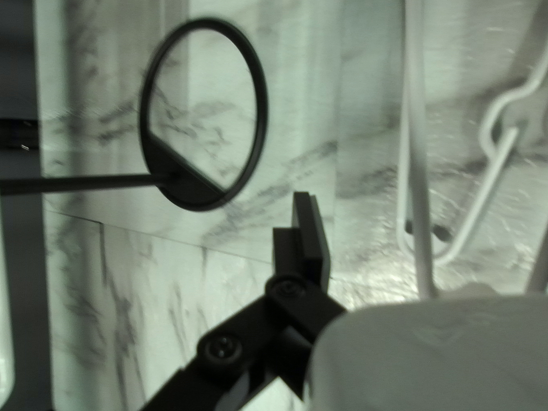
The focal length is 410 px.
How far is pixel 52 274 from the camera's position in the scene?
57.3cm

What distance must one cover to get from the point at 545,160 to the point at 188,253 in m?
0.282

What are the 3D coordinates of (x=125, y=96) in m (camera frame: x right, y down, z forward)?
(-0.154, -0.113, 0.428)

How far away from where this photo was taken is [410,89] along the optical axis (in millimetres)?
242

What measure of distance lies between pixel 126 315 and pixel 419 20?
40.2cm

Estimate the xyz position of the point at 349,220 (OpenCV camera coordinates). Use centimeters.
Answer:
(4.9, 1.0, 27.5)

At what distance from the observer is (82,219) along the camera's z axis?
50.7 cm

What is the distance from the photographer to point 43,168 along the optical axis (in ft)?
1.859

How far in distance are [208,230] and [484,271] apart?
0.218 meters

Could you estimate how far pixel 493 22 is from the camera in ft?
0.702

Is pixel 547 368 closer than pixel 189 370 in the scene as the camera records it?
Yes

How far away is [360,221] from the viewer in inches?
10.60

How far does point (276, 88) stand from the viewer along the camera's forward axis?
304mm

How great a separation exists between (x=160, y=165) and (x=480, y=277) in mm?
283

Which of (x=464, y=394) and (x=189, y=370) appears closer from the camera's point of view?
(x=464, y=394)

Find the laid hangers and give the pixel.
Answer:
(418, 153)

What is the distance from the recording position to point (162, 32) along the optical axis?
38.2 centimetres

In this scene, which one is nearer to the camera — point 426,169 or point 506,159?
point 506,159
